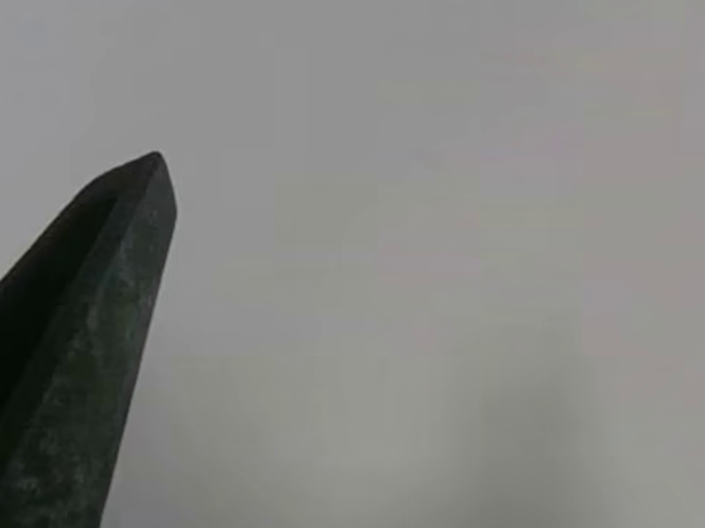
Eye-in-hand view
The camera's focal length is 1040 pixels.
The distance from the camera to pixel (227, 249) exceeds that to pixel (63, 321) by 204 millimetres.
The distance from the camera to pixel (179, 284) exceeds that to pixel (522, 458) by 49 millimetres.
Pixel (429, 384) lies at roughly 263 millimetres from the camera.
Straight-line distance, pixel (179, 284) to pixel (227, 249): 16 millimetres.
